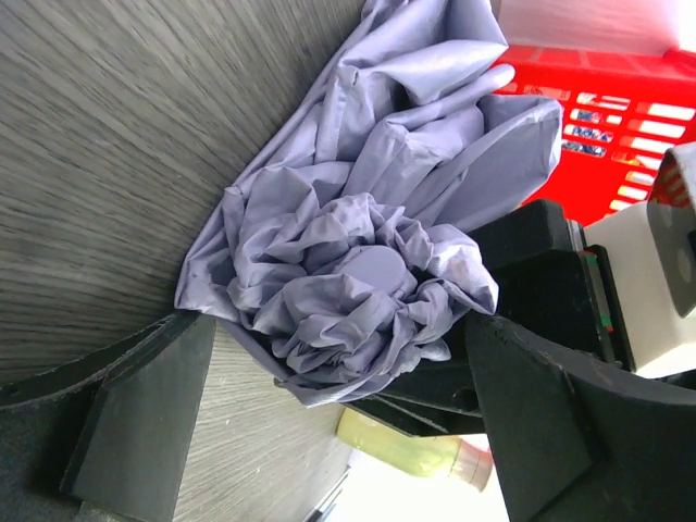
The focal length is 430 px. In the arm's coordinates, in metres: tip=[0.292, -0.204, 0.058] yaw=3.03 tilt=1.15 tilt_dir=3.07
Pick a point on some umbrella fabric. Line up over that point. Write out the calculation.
Umbrella fabric: pixel (334, 258)
Where the gripper would land: (225, 273)
Error right in the picture ≈ 0.001 m
Error up in the picture ≈ 0.027 m
Picture right, in the arm's axes = (cos(yaw), sin(yaw)) = (cos(3.03), sin(3.03)) = (-0.994, 0.111)
Picture up, in the arm's axes = (-sin(yaw), cos(yaw)) = (-0.111, -0.994)
Move = error right × picture right + error up × picture up = 0.001 × (-0.994, 0.111) + 0.027 × (-0.111, -0.994) = (-0.004, -0.027) m
Goal = tip + move = (0.292, -0.204) + (-0.004, -0.027) = (0.288, -0.231) m
Distance to move = √((-0.004)² + (-0.027)²) = 0.027 m
Lined up already (within 0.02 m)? 0.027 ≥ 0.02, so no
